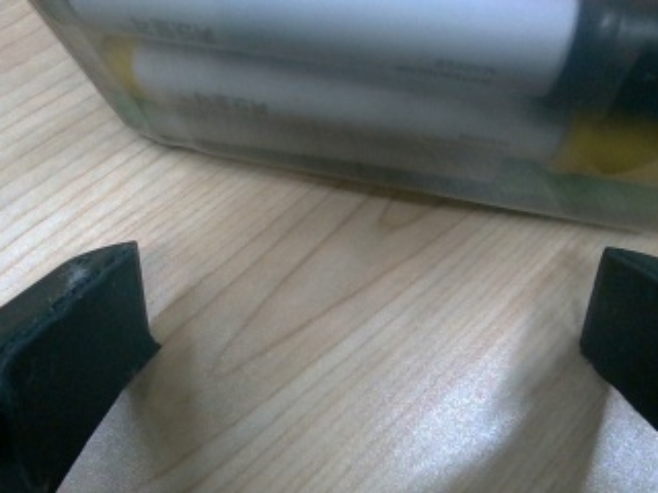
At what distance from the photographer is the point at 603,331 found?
82 mm

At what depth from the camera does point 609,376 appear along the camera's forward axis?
8.3 centimetres

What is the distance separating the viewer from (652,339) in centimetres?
7.2

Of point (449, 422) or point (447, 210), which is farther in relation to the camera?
point (447, 210)

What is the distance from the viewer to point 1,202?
11.0cm

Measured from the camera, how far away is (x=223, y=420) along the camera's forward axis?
91 millimetres

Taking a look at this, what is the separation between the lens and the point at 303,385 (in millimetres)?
94

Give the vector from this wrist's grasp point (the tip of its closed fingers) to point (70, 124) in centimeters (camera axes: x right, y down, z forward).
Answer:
(-7.8, -4.1, 0.6)

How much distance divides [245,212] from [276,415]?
4.8 cm

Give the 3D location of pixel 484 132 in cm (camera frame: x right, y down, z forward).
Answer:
(3.0, -2.2, 8.5)

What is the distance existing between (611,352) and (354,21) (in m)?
0.073

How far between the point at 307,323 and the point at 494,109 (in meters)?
0.057

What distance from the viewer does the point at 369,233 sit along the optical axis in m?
0.109

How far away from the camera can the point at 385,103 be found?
3.30 inches

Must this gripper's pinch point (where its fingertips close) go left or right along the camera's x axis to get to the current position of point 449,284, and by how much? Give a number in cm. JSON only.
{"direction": "right", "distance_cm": 2.0}

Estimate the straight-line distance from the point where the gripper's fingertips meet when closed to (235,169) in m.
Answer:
0.042

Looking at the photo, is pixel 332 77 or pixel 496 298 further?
pixel 496 298

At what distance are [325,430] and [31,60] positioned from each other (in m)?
0.133

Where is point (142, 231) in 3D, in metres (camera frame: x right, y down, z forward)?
(-0.045, -0.004, 0.108)

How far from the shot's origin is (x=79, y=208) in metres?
0.110

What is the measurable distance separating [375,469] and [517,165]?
6.5cm

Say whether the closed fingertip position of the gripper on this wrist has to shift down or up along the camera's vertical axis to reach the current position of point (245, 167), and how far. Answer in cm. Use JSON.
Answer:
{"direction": "up", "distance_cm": 2.8}

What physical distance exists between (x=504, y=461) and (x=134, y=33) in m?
0.106

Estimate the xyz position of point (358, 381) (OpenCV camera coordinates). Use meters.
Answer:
(0.006, 0.029, 0.095)
